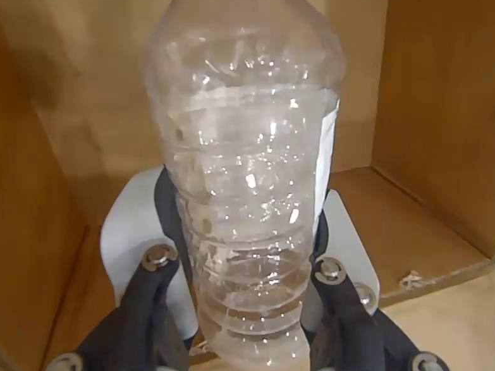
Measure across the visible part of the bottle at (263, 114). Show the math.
Physical size ≈ 5.5 cm
Opposite edges: (150, 104), (334, 121)
Size in pixels = √((334 - 150)² + (121 - 104)²) = 185 px
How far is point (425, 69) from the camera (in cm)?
22.3
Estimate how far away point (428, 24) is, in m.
0.211
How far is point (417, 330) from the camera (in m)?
0.184
